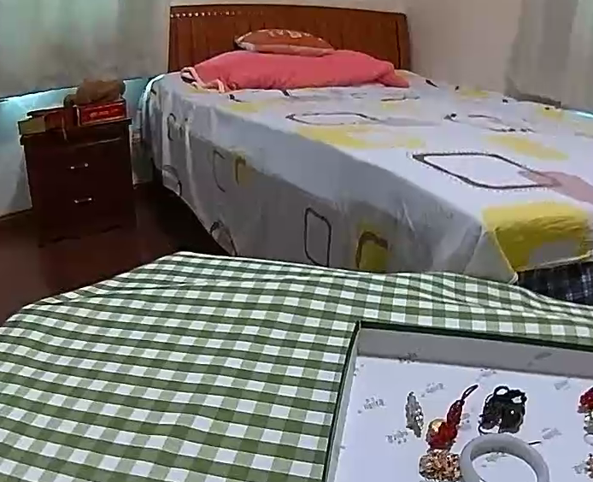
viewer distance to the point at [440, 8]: 2.66m
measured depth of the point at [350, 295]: 0.59m
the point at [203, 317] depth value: 0.55m
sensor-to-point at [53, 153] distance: 1.97m
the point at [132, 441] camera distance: 0.38m
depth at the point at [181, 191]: 1.91m
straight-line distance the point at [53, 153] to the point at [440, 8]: 2.08m
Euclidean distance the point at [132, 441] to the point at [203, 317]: 0.19m
